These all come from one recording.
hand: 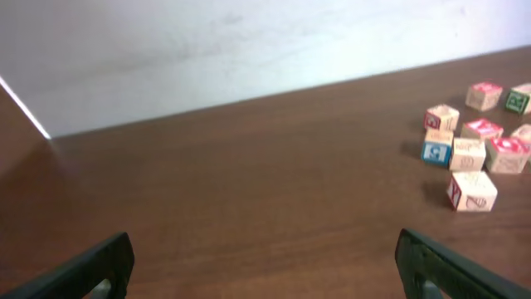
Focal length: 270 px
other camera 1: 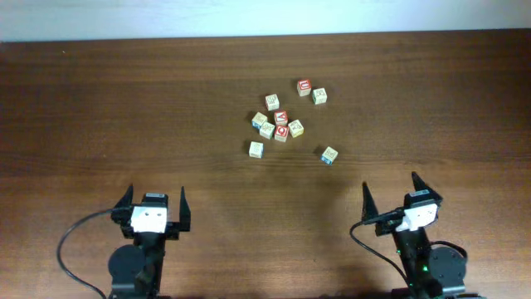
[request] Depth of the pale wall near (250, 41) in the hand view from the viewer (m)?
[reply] Looks like 0.559m.
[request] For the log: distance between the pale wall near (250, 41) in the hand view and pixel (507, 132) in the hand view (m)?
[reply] The distance is about 0.460m.
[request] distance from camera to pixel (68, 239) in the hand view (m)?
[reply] I'd estimate 0.359m.
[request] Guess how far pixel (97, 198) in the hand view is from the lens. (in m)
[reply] The depth is 0.422m.
